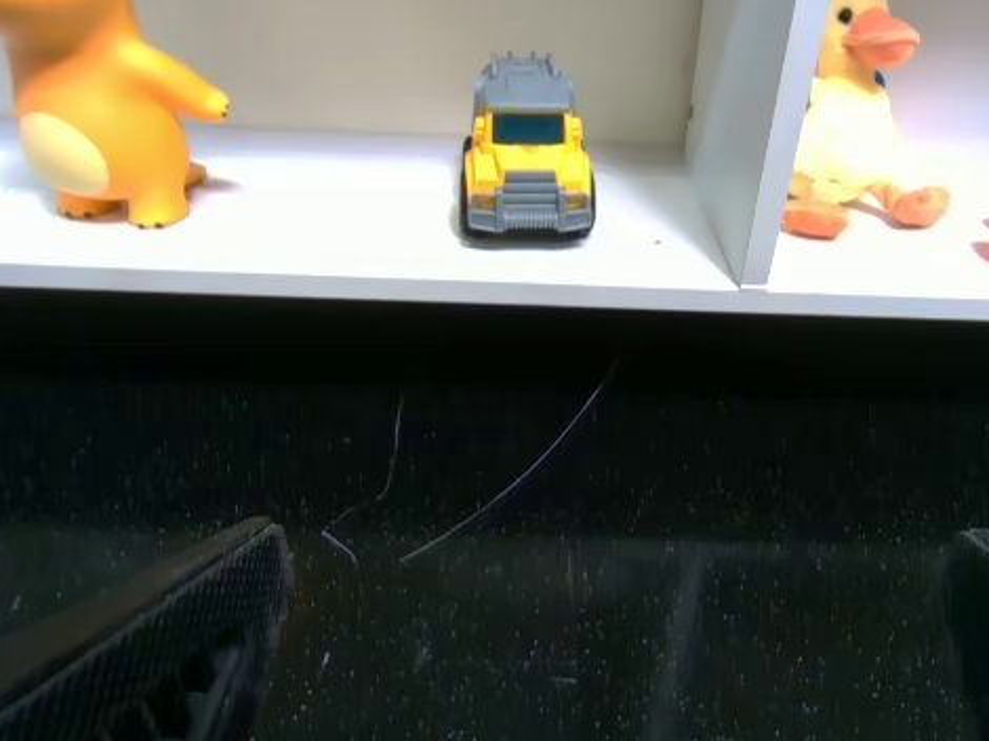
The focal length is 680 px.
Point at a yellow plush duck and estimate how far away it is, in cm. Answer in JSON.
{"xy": [849, 133], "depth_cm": 33.8}
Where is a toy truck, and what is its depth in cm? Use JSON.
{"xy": [527, 192], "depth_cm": 29.8}
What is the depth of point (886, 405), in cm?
38.9
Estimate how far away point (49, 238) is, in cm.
30.2
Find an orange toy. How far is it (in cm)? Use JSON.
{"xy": [106, 91], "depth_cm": 28.3}
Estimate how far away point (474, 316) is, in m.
0.443
